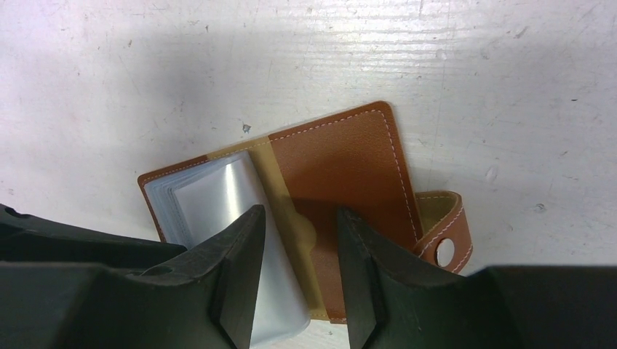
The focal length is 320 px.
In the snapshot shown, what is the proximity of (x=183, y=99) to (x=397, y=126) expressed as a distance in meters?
0.12

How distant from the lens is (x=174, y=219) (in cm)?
17.8

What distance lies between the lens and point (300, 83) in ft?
0.47

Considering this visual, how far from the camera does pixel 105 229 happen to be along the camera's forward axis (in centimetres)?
23.5

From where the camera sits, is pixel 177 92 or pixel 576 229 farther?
pixel 177 92

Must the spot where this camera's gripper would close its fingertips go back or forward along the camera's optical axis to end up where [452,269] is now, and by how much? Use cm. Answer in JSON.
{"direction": "back", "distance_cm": 2.1}

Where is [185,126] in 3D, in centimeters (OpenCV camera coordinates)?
(-6.7, -2.7, 17.7)

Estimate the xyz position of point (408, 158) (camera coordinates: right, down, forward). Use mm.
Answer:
(44, -6, 134)

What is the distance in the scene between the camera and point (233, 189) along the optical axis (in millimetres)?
158

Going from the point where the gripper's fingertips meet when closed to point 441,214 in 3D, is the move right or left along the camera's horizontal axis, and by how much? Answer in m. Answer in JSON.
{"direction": "right", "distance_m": 0.060}

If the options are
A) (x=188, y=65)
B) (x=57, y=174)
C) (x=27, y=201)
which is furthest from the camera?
(x=27, y=201)

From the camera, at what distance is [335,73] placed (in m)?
0.14

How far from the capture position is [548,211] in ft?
0.39

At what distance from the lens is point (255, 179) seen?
16.1 centimetres

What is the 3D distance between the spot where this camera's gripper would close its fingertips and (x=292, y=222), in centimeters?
1.7

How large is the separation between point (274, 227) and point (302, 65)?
82mm

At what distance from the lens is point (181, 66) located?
167mm

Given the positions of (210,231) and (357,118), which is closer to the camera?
(357,118)

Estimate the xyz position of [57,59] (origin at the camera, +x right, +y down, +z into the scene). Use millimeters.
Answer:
(-162, -75, 204)

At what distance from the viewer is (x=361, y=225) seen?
115 mm

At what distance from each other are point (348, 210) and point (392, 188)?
22mm

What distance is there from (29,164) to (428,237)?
302 mm

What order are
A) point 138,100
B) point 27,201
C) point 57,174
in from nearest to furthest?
1. point 138,100
2. point 57,174
3. point 27,201

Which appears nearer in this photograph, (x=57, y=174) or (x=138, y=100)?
(x=138, y=100)

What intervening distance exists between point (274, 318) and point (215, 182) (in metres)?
0.08

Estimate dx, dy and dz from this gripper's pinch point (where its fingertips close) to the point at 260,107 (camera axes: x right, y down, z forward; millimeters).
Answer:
(-19, -51, 6)

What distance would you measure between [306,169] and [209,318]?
0.10m
